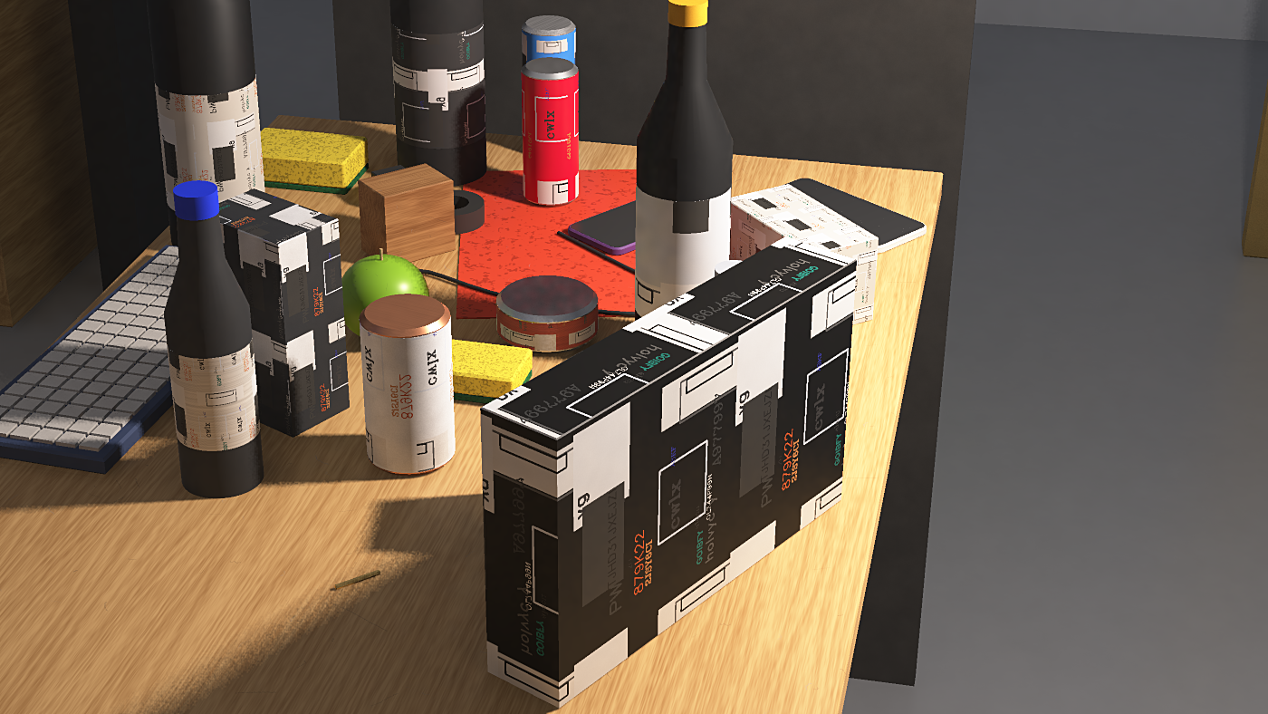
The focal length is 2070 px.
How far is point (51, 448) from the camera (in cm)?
154.0
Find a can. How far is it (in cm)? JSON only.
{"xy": [547, 313], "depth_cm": 169.4}
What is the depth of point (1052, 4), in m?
4.854
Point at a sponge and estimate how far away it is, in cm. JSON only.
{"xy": [312, 160], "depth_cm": 198.8}
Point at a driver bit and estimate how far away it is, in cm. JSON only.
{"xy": [357, 579], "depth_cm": 141.1}
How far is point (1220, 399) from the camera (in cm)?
328.3
